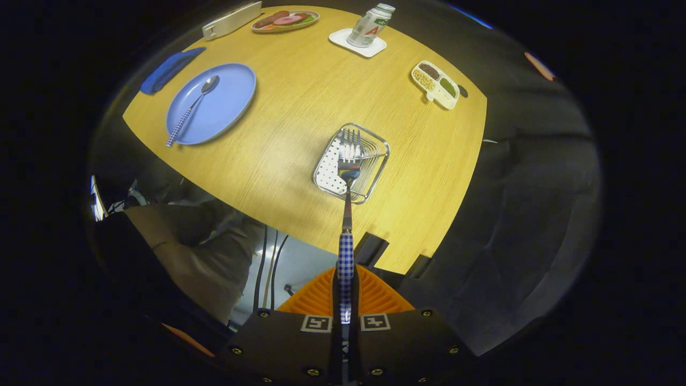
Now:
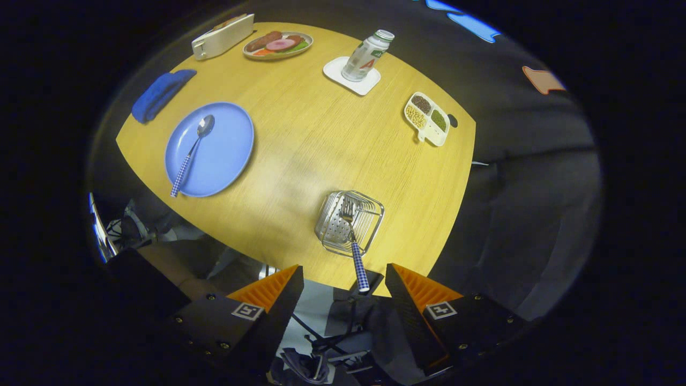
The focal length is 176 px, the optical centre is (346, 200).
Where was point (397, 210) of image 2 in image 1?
[405, 166]
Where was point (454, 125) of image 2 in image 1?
[464, 95]
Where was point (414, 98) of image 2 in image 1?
[421, 65]
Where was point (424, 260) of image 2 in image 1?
[433, 230]
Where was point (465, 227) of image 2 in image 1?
[476, 202]
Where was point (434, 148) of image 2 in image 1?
[444, 111]
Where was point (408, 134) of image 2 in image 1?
[416, 94]
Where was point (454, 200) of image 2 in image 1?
[466, 167]
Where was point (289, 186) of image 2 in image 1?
[288, 132]
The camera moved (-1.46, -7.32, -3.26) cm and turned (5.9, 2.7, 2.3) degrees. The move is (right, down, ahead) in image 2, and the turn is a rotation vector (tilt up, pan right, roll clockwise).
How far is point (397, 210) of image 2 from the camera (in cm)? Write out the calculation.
Match in image 1: (405, 166)
Lens distortion: too large to triangulate
Depth by eye ~ 38.0 cm
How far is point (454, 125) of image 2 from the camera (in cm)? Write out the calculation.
Match in image 1: (464, 95)
Lens distortion: too large to triangulate
Depth by eye ~ 44.0 cm
